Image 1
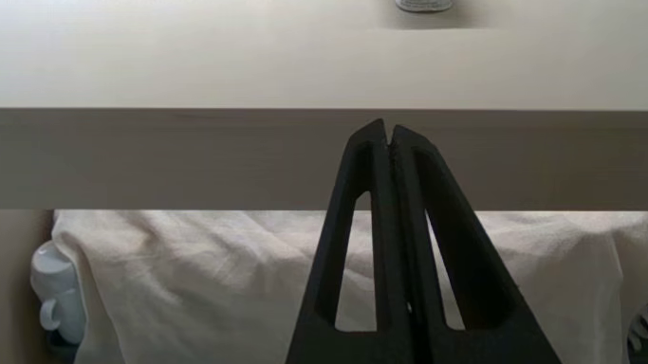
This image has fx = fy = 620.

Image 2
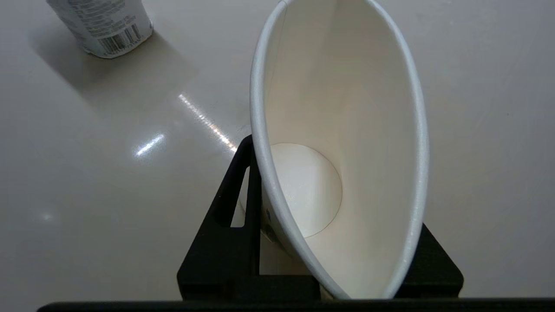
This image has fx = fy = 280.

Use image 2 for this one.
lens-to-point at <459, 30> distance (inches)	9.7
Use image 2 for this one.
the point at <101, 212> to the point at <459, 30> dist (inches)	12.2
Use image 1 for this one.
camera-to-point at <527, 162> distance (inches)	16.2
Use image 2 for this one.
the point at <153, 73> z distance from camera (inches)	8.2
